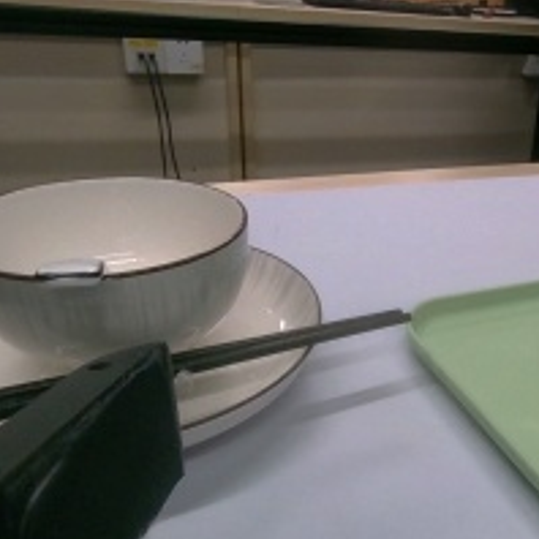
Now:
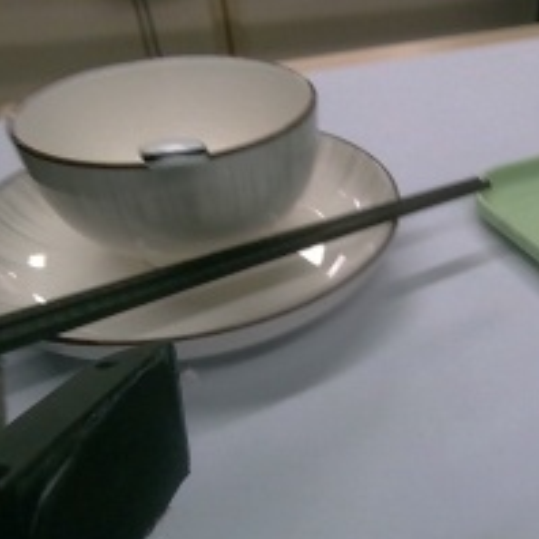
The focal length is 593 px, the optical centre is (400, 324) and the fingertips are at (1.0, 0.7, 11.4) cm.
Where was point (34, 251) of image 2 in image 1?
out of view
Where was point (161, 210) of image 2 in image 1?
[68, 323]
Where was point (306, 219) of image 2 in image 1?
[227, 337]
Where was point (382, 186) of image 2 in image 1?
[310, 310]
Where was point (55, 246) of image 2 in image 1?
out of view
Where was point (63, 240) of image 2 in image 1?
out of view
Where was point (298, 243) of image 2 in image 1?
[202, 362]
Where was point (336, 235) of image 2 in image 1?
[246, 357]
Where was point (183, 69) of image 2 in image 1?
[130, 188]
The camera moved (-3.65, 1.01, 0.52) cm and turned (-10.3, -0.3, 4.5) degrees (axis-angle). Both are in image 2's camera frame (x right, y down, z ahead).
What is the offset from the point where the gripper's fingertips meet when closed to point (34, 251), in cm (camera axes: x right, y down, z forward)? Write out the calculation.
Same point in image 1: out of view, so can't triangulate
Estimated depth ≈ 25.9 cm
Right of the camera ≈ -16.2 cm
Down from the camera ≈ -3.2 cm
Offset = (right, down, depth) - fingertips = (-16.2, -3.2, 25.9) - (1.0, 0.7, 11.4) = (-17.2, -3.9, 14.5) cm
Between the fingers? no
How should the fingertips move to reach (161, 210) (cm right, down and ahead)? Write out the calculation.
Same point in image 1: (68, 323)
Lens distortion: small
With the camera's turn undone = (68, 323) rotated by (10.3, 0.3, -4.5) degrees = (65, 242)
Disparity in x = 65 - 161 = -96 px
Pixels from centre = 65 - 400 = -335 px
Depth = (focal length * move right - pixels from centre * move ahead) / disparity = (593 * (-3.65) - (-335) * 0.52) / (-96) = (-2164.45 - (-174.2)) / (-96) = -1990.25 / (-96) = 20.7 cm
Right of the camera = (x - centre x) * depth / focal length = (161 - 400) * 20.7 / 593 = -8.3 cm
Down from the camera = (y - centre y) * depth / focal length = (210 - 324) * 20.7 / 593 = -4.0 cm
Offset = (right, down, depth) - fingertips = (-8.3, -4.0, 20.7) - (1.0, 0.7, 11.4) = (-9.3, -4.7, 9.3) cm
Between the fingers? no
